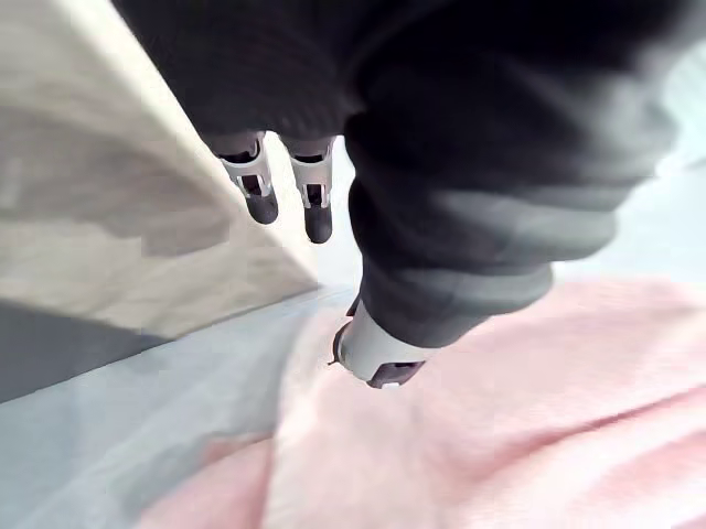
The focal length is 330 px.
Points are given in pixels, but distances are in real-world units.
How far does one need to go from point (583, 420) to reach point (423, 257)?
0.609ft

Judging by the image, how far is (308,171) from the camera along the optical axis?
0.132m

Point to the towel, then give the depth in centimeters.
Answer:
[496, 431], 18.6 centimeters

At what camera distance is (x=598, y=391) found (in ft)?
0.605

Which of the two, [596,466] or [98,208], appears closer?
[98,208]

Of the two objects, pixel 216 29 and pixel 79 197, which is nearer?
pixel 216 29

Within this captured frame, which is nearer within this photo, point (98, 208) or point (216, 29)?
point (216, 29)

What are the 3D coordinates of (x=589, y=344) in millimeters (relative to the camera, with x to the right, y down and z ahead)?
(136, 41, 199)

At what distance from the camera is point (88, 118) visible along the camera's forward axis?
0.303ft

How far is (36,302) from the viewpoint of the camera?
6.38 inches

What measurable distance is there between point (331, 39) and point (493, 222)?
0.038m

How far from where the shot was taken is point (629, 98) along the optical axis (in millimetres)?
39

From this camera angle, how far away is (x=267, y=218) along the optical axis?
0.155 meters

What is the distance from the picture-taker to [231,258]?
19.8 cm

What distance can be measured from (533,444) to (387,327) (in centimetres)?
16.4

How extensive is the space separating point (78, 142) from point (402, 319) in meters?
0.109

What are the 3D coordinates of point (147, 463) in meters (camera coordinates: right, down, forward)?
(-0.182, 0.158, 0.278)

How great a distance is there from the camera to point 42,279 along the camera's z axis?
0.147m
